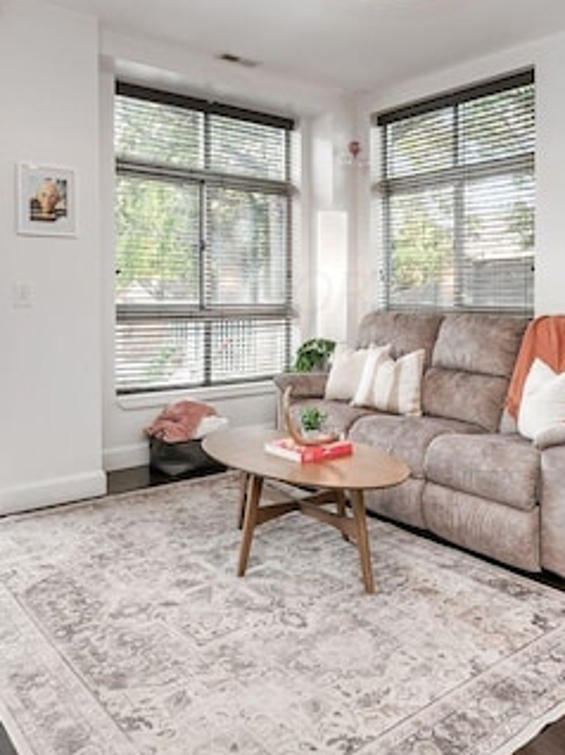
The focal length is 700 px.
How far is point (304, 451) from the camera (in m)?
3.107
